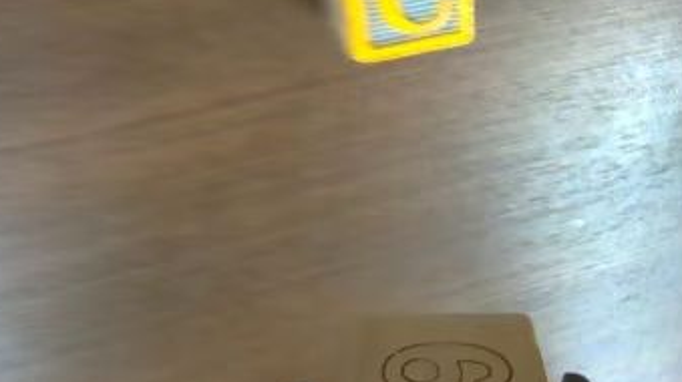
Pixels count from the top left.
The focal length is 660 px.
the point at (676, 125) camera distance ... 22.1 centimeters
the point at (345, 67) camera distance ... 18.7 centimeters
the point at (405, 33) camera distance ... 15.1 centimeters
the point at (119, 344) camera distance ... 22.4 centimeters
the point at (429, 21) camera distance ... 15.1 centimeters
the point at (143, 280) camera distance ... 21.2 centimeters
